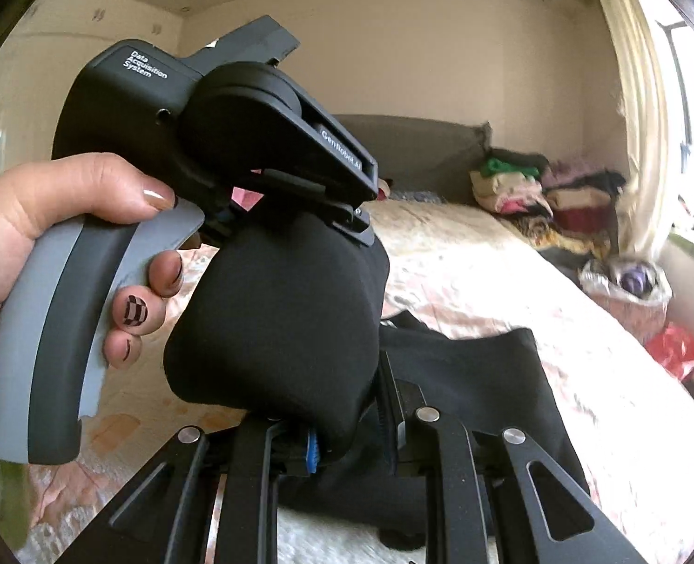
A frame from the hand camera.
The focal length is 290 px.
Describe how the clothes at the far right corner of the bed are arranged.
They are folded and stacked in piles.
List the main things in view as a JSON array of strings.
["hand", "hand-held gripper device", "gripper jaws", "black fabric", "bed", "headboard", "piles of clothes", "curtain", "window", "basket with a plastic liner", "red plastic bag"]
How far is the surface at (542, 358) from the garment @ (484, 392)?
13.9 cm.
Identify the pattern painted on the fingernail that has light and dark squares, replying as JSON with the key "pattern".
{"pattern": "checkered"}
How far into the scene is the surface at (123, 314), counting from the camera?
7.4 cm.
How far is the garment @ (484, 392) from me, looking through this camera?
20.6 cm.
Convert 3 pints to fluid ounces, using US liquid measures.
Three US pints equal 48 US fluid ounces.
The surface at (461, 218) and the surface at (483, 212): how much farther off is the second one?
25.6 cm.
